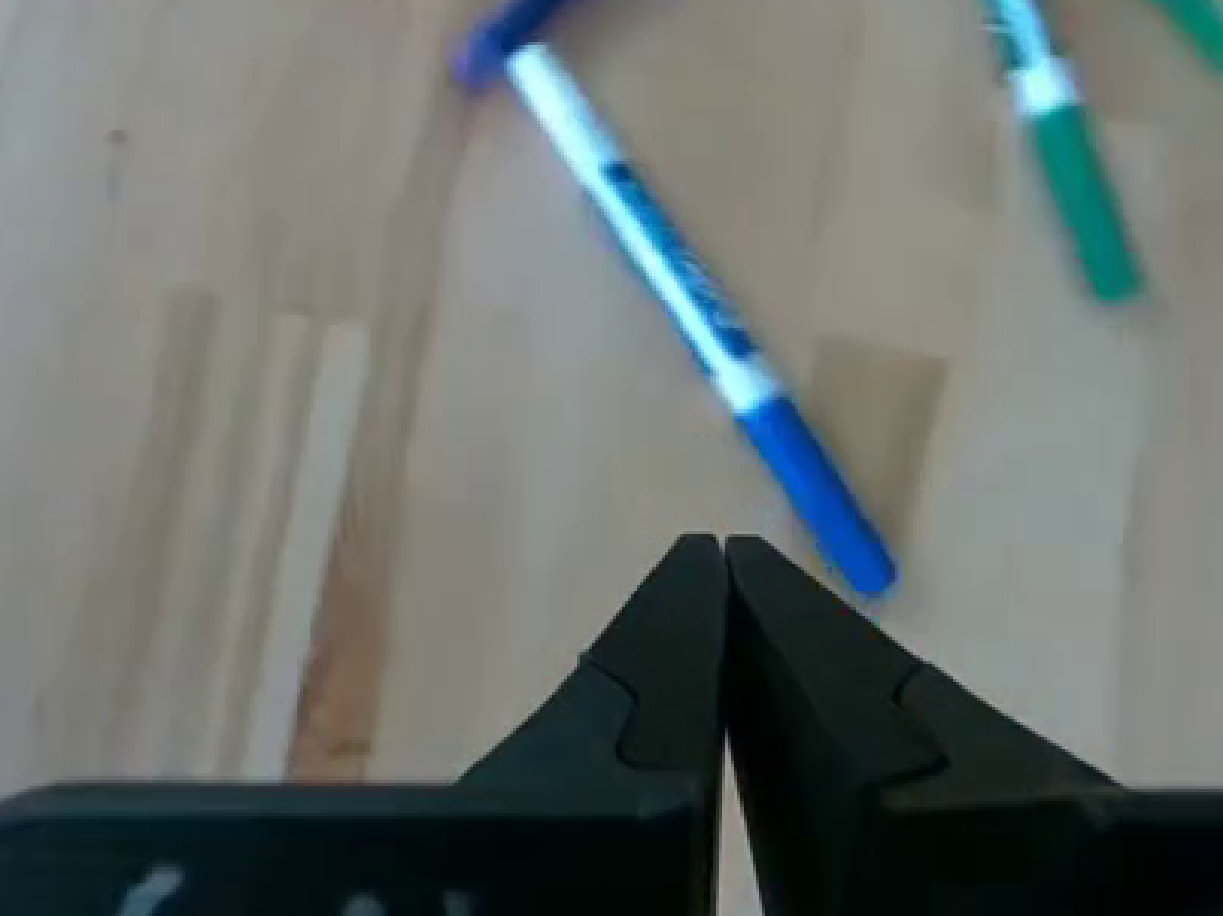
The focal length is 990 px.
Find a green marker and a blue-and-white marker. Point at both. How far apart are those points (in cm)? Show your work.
Green marker: at (1051, 116), depth ≈ 23.4 cm
Blue-and-white marker: at (754, 395), depth ≈ 20.7 cm
Difference in the image plane ≈ 10.0 cm
Depth difference = 23.4 - 20.7 = 2.7 cm
Total distance = √(difference in the image plane² + depth difference²) = √(10.0² + 2.7²) = 10.4 cm
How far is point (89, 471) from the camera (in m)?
0.189
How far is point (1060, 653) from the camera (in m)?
0.223
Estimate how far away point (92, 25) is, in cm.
19.9
